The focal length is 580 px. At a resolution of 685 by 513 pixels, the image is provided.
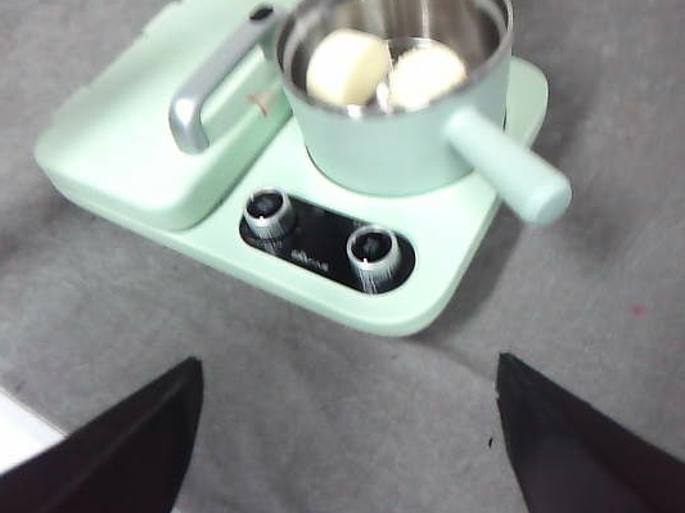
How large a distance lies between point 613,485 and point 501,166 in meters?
0.265

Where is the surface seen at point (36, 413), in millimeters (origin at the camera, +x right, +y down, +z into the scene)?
(-222, 114, 430)

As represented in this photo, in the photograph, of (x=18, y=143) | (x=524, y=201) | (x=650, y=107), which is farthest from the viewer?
(x=18, y=143)

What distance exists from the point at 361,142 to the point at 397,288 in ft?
0.314

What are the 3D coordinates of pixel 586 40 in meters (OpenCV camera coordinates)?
(0.226, -0.200, 0.530)

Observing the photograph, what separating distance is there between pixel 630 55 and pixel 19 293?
567 mm

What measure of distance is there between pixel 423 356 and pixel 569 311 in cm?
10.4

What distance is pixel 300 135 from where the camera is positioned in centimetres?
45.9

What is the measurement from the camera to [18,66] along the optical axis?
0.682 meters

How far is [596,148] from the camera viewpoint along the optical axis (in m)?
0.464

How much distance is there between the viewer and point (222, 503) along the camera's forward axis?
1.213 feet

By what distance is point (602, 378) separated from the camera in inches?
14.46

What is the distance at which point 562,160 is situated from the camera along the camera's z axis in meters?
0.464

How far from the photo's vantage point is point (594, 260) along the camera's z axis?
41.2 cm

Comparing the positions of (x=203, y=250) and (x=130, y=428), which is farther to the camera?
(x=203, y=250)

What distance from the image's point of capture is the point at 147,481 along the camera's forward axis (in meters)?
0.098

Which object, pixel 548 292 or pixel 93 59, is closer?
pixel 548 292
